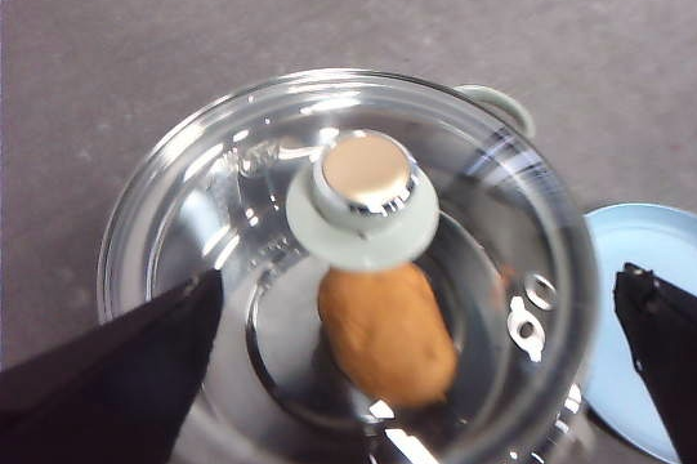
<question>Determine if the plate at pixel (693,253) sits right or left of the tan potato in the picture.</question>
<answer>Right</answer>
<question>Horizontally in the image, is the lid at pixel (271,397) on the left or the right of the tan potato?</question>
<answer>Left</answer>
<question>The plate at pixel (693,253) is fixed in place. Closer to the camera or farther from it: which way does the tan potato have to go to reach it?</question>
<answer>Farther</answer>
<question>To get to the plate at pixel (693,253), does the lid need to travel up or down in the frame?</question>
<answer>Up</answer>
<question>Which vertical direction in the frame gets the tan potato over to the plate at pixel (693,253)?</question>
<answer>Up</answer>
